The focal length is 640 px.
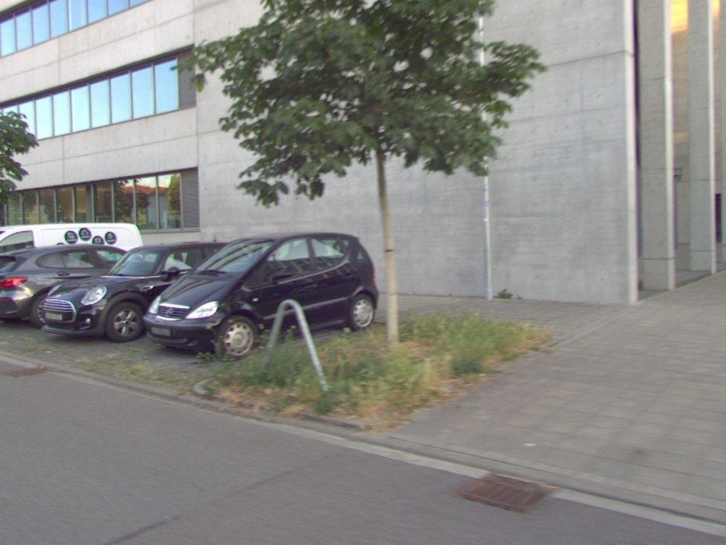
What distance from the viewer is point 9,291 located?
1088 centimetres

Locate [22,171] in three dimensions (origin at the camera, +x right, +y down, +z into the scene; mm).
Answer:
(-9262, -2502, 15794)

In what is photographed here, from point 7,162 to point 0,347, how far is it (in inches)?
292

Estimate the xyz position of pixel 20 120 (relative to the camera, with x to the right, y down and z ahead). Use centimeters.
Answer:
(-940, -380, 1585)

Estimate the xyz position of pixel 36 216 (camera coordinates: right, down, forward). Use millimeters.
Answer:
(-14951, -2342, 26648)

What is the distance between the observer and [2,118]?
14944mm

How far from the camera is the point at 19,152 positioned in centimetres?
1519

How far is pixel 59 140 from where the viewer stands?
22379mm

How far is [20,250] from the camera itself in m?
11.6

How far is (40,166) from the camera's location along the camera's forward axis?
23.2 meters

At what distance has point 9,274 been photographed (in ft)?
35.9

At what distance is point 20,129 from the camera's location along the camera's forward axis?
52.1 ft

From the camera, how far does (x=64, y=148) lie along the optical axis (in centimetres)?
2225
